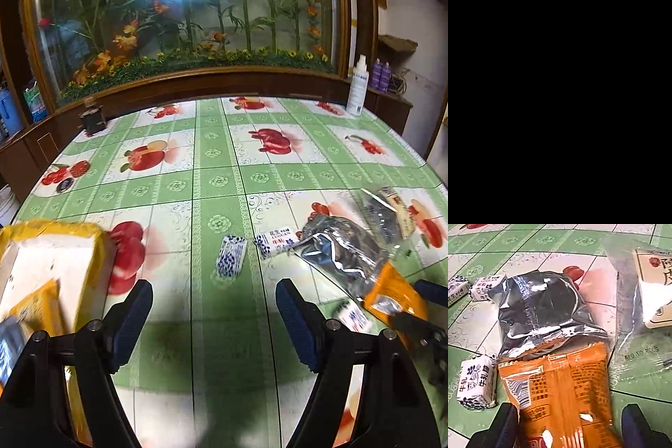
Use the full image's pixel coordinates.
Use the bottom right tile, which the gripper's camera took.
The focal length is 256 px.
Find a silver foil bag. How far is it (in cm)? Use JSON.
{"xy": [544, 311], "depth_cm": 16.0}
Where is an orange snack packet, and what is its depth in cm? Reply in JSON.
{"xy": [565, 422], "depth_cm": 12.2}
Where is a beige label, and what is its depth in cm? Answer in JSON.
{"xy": [664, 293], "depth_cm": 13.8}
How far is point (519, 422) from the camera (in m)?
0.13
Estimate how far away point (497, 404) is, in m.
0.15
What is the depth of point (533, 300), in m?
0.17
